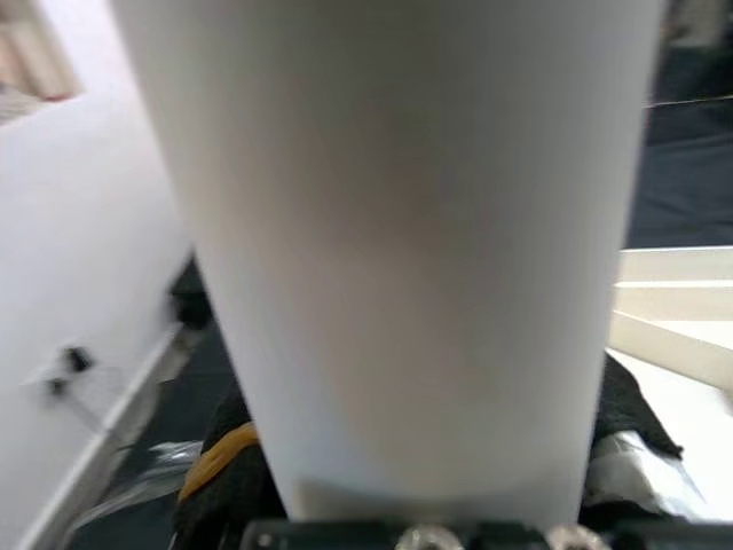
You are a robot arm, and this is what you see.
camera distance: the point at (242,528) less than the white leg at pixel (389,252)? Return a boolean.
false
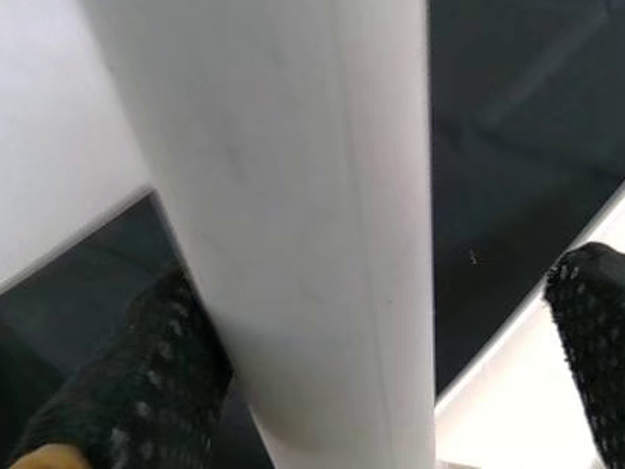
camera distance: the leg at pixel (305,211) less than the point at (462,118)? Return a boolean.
true
